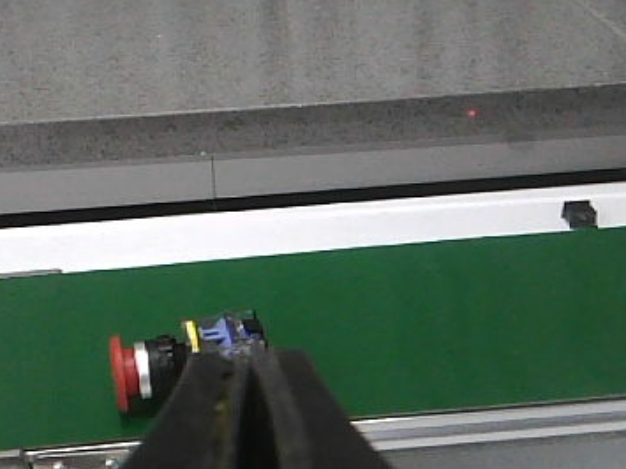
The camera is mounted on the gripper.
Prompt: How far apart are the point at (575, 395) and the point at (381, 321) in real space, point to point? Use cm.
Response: Approximately 10.8 centimeters

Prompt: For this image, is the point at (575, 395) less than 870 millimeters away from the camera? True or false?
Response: True

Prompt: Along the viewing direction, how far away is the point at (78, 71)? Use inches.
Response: Approximately 29.9 inches

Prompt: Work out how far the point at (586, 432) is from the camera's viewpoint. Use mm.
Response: Approximately 448 millimeters

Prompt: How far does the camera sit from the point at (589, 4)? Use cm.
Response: Approximately 87.8 centimeters

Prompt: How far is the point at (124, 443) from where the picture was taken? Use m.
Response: Approximately 0.417 meters

